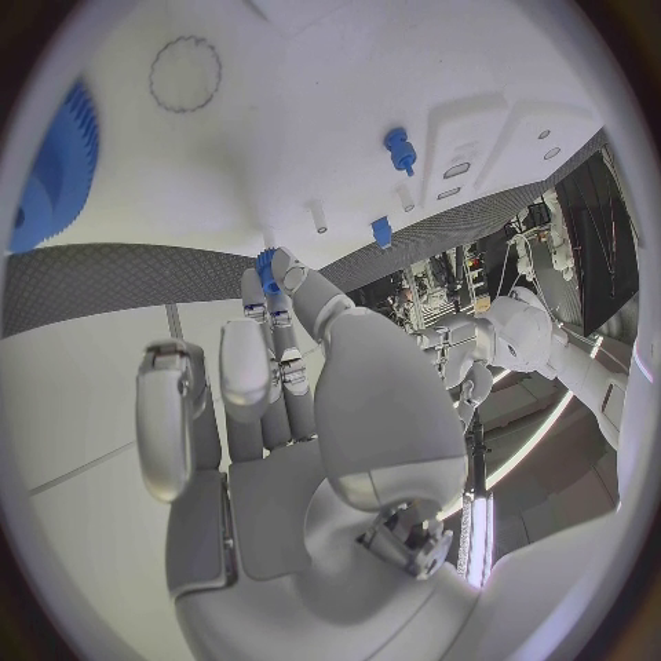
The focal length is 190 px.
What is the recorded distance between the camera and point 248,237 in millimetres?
145

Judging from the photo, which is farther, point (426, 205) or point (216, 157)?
point (426, 205)

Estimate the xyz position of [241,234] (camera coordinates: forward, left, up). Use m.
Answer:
(0.137, 0.068, 0.063)

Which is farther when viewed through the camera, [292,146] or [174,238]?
[174,238]

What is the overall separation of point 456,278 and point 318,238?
2.287 feet

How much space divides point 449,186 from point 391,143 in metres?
0.100

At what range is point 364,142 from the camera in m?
0.085

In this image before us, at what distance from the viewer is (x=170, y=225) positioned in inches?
3.43

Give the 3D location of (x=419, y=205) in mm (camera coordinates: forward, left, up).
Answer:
(175, -106, 111)

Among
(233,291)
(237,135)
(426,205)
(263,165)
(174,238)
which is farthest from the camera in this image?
(233,291)

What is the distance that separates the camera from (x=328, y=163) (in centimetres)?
9.5

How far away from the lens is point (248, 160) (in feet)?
0.241

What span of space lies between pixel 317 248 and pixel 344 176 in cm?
11.4

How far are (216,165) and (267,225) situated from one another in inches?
2.79

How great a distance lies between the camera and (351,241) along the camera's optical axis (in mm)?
236

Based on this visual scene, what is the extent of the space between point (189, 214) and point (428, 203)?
22.2cm

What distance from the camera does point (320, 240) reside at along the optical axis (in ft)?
0.663

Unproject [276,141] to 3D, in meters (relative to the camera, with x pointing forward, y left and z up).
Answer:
(0.069, 0.023, 0.071)

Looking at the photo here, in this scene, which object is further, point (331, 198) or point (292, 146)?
point (331, 198)

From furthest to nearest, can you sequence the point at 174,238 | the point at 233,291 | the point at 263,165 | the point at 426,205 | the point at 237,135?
the point at 233,291
the point at 426,205
the point at 174,238
the point at 263,165
the point at 237,135

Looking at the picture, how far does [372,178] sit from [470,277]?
402.4 cm

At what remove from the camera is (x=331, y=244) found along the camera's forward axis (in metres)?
0.223

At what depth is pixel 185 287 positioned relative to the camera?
0.193 meters
